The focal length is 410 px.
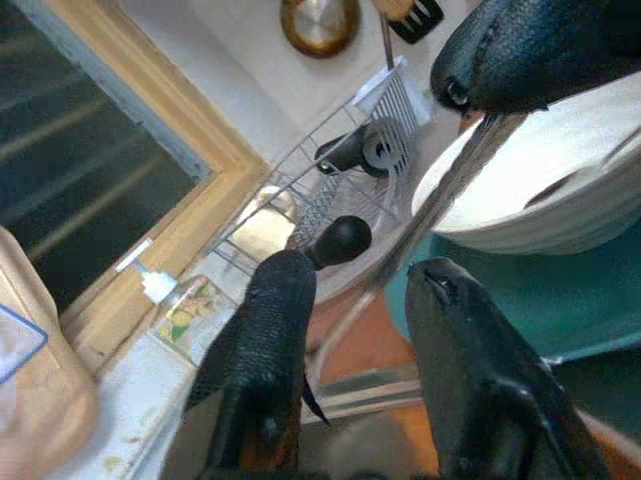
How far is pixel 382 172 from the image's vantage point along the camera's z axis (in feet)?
1.73

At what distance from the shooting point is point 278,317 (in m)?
0.07

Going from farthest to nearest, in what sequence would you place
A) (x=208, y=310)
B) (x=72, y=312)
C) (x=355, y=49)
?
(x=355, y=49) > (x=72, y=312) > (x=208, y=310)

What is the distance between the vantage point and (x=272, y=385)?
61 mm

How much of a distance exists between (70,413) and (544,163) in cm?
46.5

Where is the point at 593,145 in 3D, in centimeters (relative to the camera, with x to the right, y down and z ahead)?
(17.5, -6.3, 25.9)

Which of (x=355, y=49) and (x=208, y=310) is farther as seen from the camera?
(x=355, y=49)

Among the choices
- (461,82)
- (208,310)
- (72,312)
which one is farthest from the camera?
(72,312)

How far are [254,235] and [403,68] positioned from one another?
1.060 ft

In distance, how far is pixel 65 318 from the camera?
1.576 ft

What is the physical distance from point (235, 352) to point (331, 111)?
2.696 ft

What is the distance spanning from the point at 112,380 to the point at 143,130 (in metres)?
0.43

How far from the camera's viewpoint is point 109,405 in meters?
0.42

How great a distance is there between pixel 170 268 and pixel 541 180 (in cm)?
45.2

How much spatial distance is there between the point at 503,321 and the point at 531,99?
0.04m

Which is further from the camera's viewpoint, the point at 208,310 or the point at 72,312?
the point at 72,312

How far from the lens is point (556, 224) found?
0.17 m

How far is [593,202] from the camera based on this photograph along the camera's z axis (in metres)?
0.16

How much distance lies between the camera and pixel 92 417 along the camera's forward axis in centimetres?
39.5

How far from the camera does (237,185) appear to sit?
698 millimetres

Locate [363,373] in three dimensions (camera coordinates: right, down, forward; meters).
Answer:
(0.030, 0.100, 0.305)

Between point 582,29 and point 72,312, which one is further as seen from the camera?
point 72,312

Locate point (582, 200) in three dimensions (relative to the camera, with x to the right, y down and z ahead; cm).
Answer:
(10.4, -1.7, 16.1)
